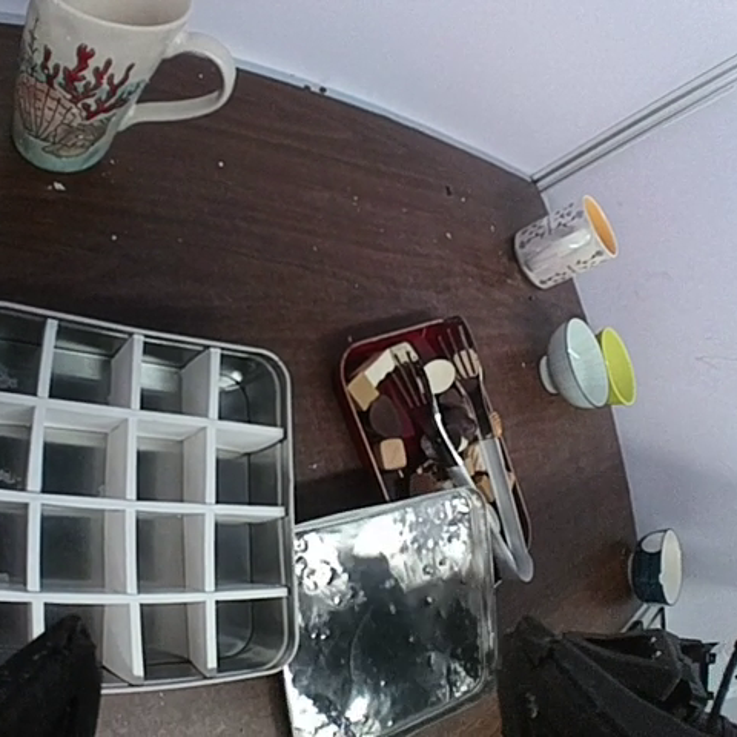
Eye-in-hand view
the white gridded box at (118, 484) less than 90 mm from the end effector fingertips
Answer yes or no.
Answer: No.
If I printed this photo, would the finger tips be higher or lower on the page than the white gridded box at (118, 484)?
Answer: Lower.
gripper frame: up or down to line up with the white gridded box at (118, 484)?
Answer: Down.
